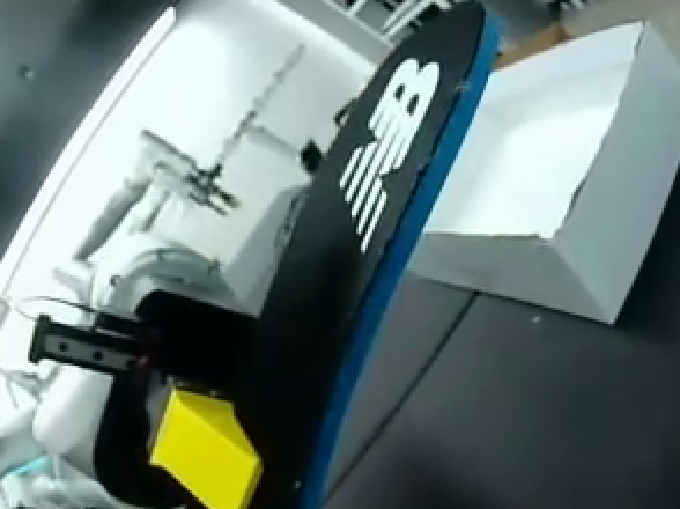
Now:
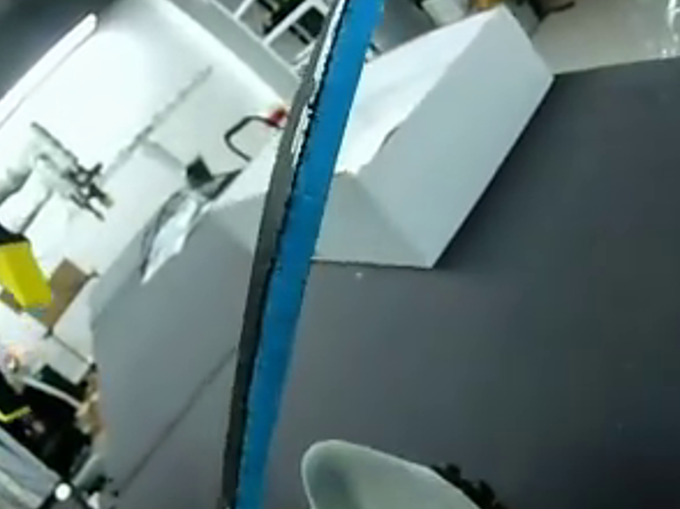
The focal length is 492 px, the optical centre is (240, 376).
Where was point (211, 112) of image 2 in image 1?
[312, 91]
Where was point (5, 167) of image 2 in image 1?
[122, 178]
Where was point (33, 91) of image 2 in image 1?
[126, 88]
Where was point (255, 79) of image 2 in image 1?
[349, 52]
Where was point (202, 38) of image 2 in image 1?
[286, 17]
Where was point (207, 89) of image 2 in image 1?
[302, 68]
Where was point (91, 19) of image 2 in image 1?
[170, 12]
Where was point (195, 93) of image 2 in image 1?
[291, 74]
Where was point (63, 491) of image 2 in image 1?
hidden
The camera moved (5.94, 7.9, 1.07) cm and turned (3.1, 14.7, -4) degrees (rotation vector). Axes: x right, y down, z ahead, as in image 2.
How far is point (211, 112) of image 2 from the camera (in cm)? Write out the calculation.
Same point in image 1: (312, 91)
Lens distortion: too large to triangulate
Depth ≈ 447.1 cm
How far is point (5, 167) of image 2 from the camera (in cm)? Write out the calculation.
Same point in image 1: (122, 178)
Lens distortion: too large to triangulate
Depth ≈ 138.8 cm
